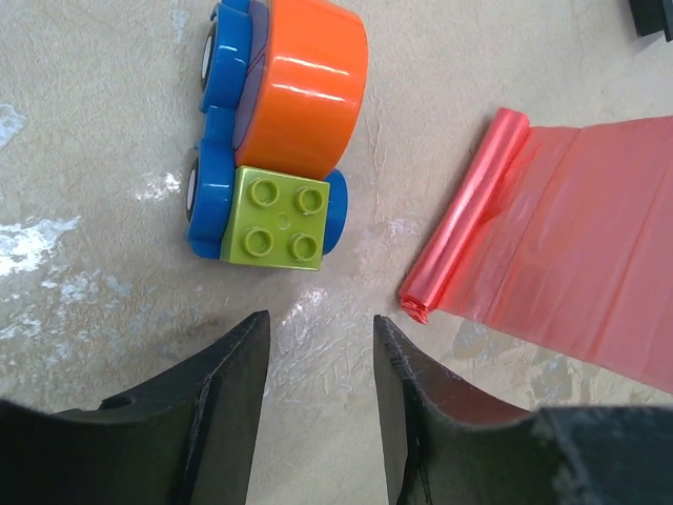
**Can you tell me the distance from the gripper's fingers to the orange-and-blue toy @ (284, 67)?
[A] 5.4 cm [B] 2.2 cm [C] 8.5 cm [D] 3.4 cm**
[C]

